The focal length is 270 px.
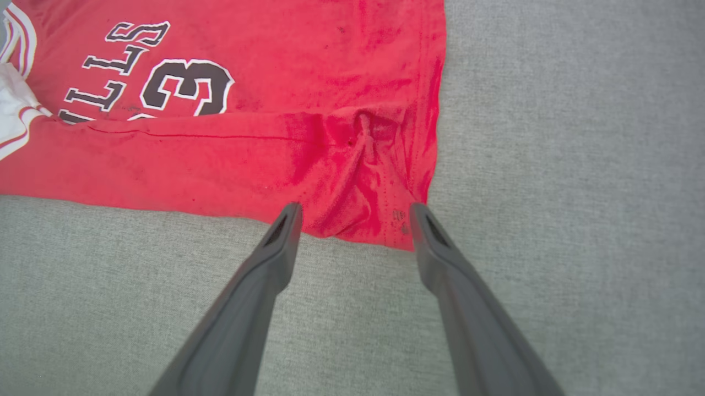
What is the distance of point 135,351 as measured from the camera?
0.168 meters

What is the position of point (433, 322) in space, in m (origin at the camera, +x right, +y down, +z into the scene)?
(0.045, 0.070, 0.147)

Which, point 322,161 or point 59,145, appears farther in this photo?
point 59,145

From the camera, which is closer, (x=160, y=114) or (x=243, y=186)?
(x=243, y=186)

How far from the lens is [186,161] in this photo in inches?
6.71

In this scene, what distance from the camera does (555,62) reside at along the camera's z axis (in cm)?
17.4

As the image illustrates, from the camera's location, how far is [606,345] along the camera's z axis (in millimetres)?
137

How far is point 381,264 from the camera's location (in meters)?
0.156

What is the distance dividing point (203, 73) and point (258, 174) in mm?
102

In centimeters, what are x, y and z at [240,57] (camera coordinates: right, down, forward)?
(-8.3, -10.4, 20.2)

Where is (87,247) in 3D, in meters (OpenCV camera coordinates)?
(-0.185, 0.037, 0.183)

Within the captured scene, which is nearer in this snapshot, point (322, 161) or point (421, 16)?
point (322, 161)

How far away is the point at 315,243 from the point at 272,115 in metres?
0.080

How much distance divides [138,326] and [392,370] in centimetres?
16.3

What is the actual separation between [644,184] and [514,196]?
77 millimetres

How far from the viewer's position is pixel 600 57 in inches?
6.78

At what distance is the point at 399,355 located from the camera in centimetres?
14.7

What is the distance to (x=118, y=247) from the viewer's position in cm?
18.0

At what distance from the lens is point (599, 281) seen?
143 millimetres

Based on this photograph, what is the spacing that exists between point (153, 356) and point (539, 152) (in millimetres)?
271
